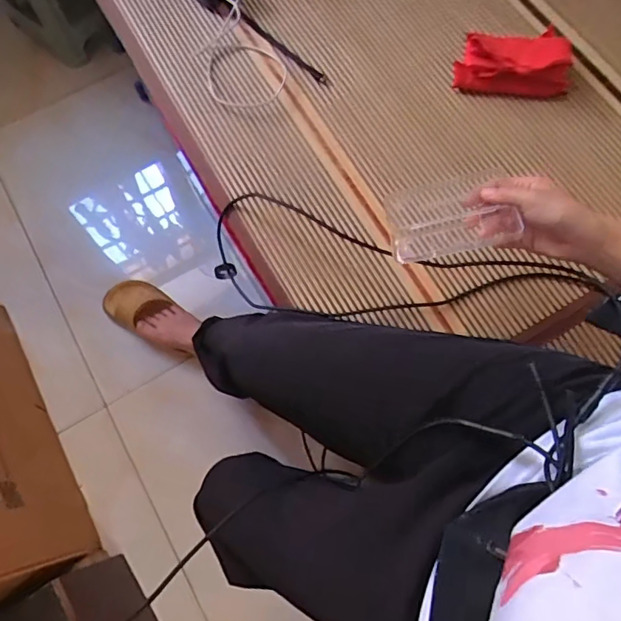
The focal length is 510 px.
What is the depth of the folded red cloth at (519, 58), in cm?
69.9
